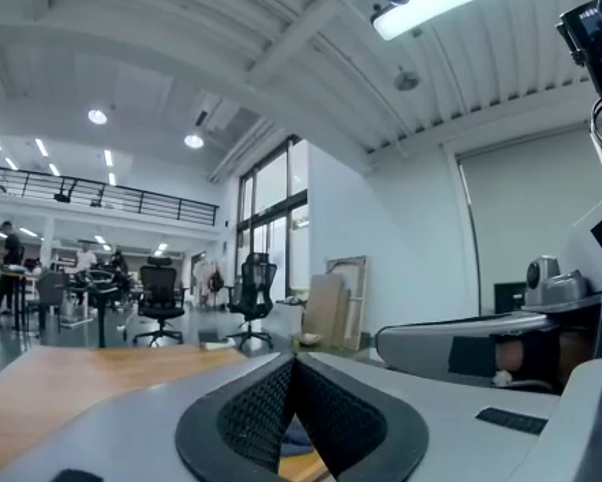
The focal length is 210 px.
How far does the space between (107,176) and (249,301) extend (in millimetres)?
6569

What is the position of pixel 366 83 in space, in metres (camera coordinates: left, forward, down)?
(-0.661, 1.769, -1.570)

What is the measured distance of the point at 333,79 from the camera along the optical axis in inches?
69.56

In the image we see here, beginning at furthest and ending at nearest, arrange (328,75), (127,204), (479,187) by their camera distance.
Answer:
(127,204)
(479,187)
(328,75)

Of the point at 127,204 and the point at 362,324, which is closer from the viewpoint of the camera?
the point at 362,324

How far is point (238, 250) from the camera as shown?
6.234 m

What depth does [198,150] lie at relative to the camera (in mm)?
6169

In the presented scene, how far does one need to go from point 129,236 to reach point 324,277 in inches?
251.50

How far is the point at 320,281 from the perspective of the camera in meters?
3.164

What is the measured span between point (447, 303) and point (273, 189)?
470.3cm

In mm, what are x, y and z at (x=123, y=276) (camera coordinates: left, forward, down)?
(1252, 1175, 240)

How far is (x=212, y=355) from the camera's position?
0.863 meters

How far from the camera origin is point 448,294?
2.087m

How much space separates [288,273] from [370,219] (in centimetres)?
225.8

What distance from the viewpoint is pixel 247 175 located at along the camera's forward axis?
6739 mm

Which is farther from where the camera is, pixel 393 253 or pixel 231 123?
pixel 231 123

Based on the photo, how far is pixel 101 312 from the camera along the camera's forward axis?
121.7cm

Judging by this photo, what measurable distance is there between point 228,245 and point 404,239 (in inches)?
202.04

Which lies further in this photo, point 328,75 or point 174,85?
point 174,85

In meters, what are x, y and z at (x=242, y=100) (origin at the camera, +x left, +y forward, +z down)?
(0.535, 1.704, -1.324)

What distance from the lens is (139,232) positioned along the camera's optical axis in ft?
18.158

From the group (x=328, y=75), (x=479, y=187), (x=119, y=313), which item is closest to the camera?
(x=328, y=75)

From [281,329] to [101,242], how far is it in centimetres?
650.9
